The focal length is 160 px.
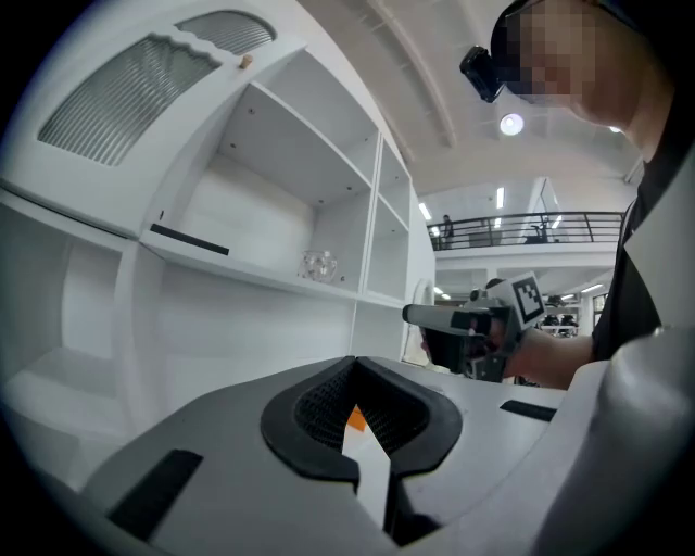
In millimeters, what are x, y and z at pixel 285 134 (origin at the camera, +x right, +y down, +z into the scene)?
(-145, -320, 280)

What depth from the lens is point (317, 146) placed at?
314 millimetres

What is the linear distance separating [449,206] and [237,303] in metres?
5.366

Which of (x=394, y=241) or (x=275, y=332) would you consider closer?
(x=275, y=332)

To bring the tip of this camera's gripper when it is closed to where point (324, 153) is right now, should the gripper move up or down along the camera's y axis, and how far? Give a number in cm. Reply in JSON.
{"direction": "up", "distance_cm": 35.1}

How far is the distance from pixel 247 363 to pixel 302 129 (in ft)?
1.988

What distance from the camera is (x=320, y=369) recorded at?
0.294ft

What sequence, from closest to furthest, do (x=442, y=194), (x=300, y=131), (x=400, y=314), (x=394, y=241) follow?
(x=300, y=131) < (x=400, y=314) < (x=394, y=241) < (x=442, y=194)

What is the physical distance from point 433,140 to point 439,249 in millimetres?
2789

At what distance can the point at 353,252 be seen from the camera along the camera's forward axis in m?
0.429

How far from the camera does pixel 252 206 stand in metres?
0.412

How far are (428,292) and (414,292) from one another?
0.357 metres

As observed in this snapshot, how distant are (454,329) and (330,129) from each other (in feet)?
2.493

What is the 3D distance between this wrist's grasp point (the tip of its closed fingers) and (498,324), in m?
0.181

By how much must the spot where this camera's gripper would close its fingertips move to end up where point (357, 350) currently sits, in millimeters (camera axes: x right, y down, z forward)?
(23, 266, 583)

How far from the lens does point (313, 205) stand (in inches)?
22.15

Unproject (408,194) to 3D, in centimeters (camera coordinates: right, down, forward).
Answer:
(27.2, -39.3, 70.0)

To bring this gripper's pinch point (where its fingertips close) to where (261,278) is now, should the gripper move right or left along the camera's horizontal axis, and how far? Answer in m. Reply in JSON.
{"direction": "left", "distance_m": 0.152}

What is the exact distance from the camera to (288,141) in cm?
30.1

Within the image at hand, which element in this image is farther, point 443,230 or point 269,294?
point 443,230

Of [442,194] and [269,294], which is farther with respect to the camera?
[442,194]

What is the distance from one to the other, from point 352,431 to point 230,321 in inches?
22.58

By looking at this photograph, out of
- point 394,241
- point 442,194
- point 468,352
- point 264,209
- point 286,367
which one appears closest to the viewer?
point 468,352

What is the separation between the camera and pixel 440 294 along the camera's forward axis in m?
5.277

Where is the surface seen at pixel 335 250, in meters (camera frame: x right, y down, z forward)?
(-0.046, -0.083, 0.477)

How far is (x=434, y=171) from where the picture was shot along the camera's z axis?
144.69 inches

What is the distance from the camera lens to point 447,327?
0.174 metres
